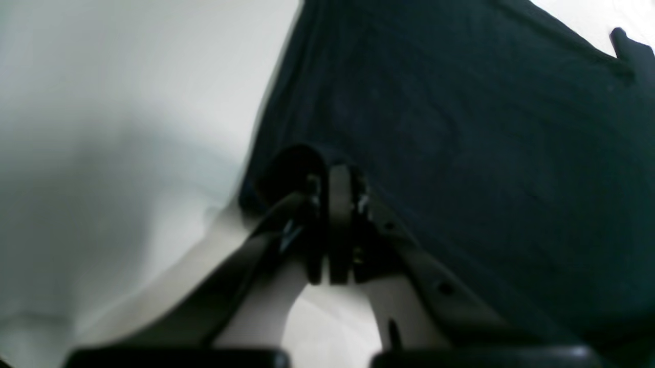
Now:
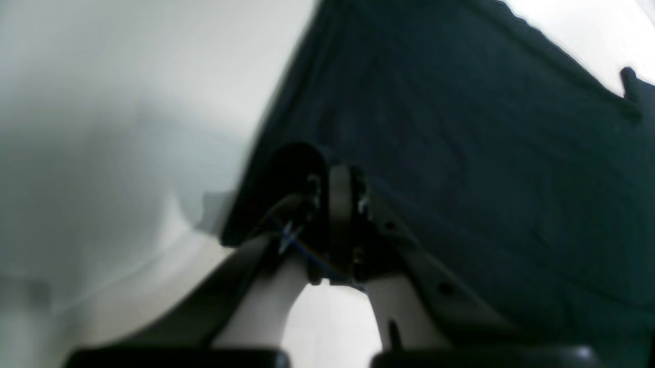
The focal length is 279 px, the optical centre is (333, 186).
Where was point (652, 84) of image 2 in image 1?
[643, 42]
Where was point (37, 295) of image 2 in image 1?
[90, 261]
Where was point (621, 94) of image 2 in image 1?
[612, 54]
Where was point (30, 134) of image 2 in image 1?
[73, 130]
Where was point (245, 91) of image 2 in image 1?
[250, 80]
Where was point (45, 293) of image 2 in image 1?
[96, 259]
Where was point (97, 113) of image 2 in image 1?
[126, 109]
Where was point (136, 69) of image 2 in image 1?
[155, 69]
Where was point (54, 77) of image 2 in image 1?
[88, 81]
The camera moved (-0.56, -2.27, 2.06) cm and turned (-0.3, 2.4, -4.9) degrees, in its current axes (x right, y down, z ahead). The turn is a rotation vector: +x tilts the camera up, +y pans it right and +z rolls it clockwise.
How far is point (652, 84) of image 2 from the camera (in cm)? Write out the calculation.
In image 1: (643, 42)
Lens distortion: too large to triangulate
Depth ≈ 36.8 cm
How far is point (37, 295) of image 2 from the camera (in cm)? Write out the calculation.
In image 1: (90, 261)
Lens distortion: too large to triangulate
Depth ≈ 13.1 cm
